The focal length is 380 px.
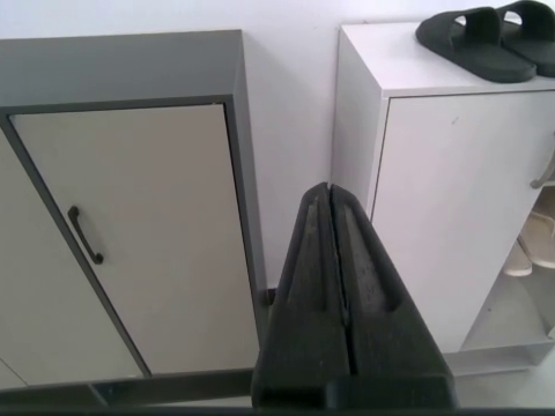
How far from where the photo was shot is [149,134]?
1.386 ft

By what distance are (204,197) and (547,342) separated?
78.9 centimetres

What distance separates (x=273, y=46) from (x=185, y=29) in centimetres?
13.8

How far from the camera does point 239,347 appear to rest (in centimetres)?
71.1

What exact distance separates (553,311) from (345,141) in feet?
1.942

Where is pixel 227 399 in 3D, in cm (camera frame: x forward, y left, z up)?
(84.4, 11.3, -42.9)

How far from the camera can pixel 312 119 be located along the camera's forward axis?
2.302ft

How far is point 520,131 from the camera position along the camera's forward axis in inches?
17.05

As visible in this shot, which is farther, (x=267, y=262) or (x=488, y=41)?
(x=267, y=262)

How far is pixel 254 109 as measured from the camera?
0.687m

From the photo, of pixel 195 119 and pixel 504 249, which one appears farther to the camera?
pixel 504 249

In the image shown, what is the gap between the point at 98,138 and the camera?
422 mm

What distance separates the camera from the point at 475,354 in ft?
2.798

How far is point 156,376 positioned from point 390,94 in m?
0.686

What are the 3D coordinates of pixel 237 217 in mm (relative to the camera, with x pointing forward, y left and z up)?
(507, 53, -13)

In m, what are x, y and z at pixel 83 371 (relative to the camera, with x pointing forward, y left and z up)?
(0.731, 0.369, -0.312)

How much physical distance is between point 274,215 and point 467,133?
486 mm

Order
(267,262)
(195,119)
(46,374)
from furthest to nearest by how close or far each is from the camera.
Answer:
1. (267,262)
2. (46,374)
3. (195,119)

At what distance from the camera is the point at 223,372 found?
2.522 ft

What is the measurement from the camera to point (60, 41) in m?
0.577

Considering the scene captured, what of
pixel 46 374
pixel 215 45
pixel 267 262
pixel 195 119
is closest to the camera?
pixel 195 119

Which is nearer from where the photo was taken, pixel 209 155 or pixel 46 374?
pixel 209 155

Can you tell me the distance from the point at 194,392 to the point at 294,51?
719 mm
